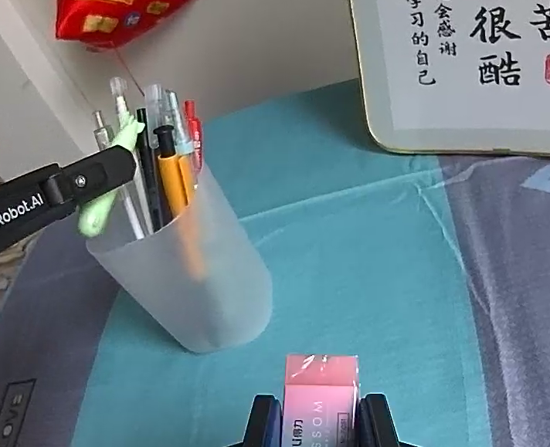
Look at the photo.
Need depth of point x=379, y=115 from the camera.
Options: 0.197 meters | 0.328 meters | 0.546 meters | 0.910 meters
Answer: 0.328 meters
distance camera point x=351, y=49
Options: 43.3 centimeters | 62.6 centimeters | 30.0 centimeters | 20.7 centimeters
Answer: 62.6 centimeters
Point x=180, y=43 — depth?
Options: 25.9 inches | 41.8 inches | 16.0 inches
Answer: 25.9 inches
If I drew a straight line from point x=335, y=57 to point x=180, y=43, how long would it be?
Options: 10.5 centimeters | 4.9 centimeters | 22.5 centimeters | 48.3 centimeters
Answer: 22.5 centimeters
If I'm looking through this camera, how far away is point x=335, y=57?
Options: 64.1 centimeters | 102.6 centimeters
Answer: 64.1 centimeters
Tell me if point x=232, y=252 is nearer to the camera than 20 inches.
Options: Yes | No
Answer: Yes
